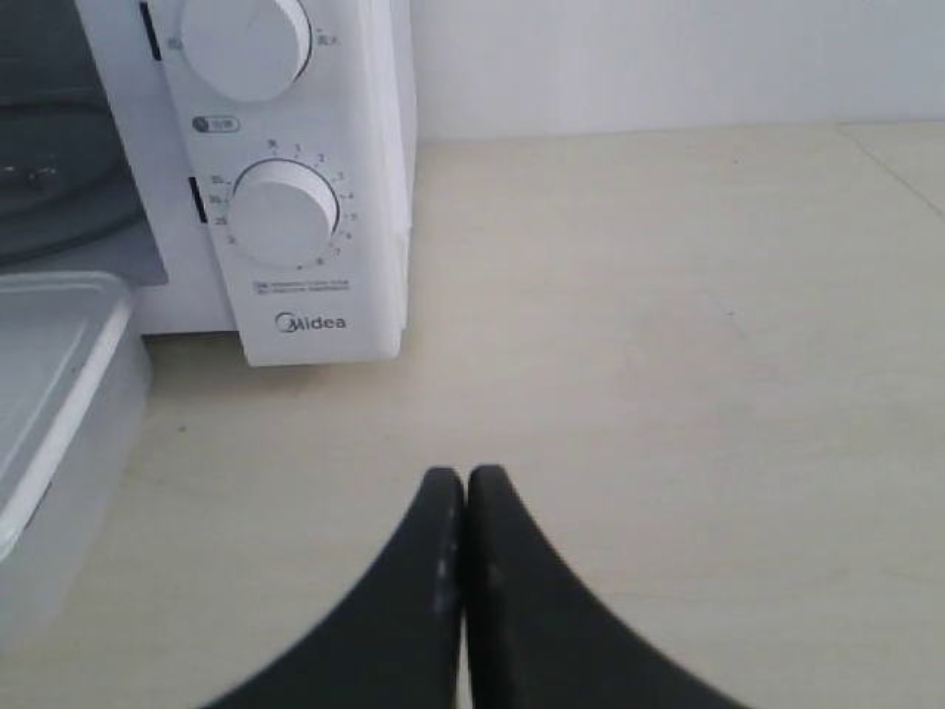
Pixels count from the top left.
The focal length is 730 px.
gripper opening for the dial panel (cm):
4.6
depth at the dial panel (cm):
31.4
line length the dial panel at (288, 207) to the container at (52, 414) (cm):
12.5
